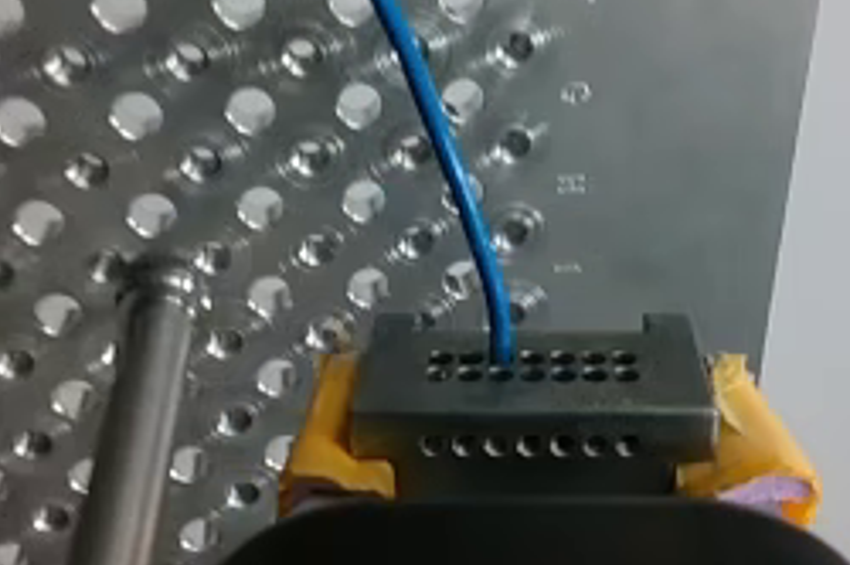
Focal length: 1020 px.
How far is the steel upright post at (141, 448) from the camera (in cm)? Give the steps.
True size ≈ 1.0 cm
Opposite edges: (101, 440), (167, 453)
Apparent size = sqrt((167 - 101)^2 + (453 - 440)^2) = 67 px
Depth = focal length * true size / apparent size = 1020 * 1.0 / 67 = 15.2 cm
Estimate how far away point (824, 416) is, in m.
1.170
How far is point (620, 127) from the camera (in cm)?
20.8
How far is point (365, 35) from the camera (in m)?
0.189
